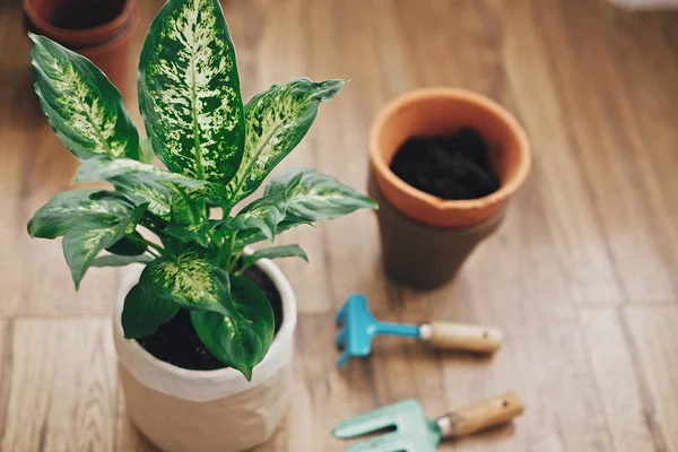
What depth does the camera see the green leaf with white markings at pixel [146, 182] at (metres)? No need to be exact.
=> That's 0.88 m.
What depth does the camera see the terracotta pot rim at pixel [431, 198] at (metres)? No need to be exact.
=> That's 1.09 m.
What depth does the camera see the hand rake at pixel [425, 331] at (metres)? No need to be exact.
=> That's 1.15 m.
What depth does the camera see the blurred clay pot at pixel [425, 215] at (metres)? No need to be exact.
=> That's 1.11 m.
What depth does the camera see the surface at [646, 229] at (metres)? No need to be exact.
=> That's 1.29 m.
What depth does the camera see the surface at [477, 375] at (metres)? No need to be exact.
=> That's 1.17 m.
